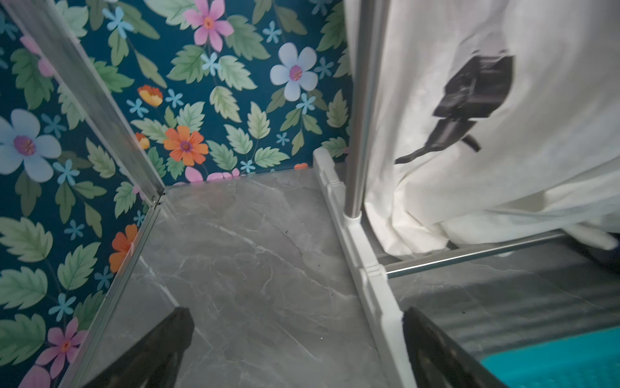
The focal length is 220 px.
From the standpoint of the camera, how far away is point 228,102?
42.2 cm

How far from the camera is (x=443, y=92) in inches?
8.22

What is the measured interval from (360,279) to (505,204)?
0.616ft

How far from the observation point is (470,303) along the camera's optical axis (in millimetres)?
270

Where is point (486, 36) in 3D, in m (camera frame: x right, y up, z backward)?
(0.159, 0.127, -0.184)

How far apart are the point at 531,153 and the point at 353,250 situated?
206 millimetres

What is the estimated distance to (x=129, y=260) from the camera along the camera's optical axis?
35.8 cm

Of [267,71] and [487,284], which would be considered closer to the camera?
[487,284]

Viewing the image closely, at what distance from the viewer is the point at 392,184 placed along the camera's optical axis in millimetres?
285

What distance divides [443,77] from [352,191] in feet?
0.47

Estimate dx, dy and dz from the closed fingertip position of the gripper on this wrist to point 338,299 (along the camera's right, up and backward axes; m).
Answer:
(0.051, -0.078, -0.189)

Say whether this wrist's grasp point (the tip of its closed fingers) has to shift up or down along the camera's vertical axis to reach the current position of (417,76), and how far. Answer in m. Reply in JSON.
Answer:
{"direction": "up", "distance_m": 0.153}

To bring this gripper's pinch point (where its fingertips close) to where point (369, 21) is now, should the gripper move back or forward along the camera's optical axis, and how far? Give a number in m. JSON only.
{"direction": "forward", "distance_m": 0.070}

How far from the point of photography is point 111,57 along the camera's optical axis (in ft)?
1.18

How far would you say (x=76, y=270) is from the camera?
0.35 m

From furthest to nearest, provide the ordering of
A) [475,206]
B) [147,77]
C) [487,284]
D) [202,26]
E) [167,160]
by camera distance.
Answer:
1. [167,160]
2. [147,77]
3. [202,26]
4. [487,284]
5. [475,206]

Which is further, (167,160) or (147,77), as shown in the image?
(167,160)

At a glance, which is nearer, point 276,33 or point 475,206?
point 475,206

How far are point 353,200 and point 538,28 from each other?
0.21 m

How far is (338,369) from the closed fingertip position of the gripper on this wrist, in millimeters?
193

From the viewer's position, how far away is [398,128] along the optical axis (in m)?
0.23

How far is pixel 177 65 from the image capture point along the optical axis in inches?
14.80

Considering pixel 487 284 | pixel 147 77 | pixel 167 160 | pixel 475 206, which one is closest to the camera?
pixel 475 206

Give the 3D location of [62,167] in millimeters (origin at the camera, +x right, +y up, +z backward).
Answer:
(-380, 43, -346)

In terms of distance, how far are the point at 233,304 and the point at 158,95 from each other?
0.37 metres

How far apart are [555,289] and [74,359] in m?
0.60

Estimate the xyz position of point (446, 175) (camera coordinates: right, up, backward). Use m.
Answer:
(0.182, 0.023, -0.268)
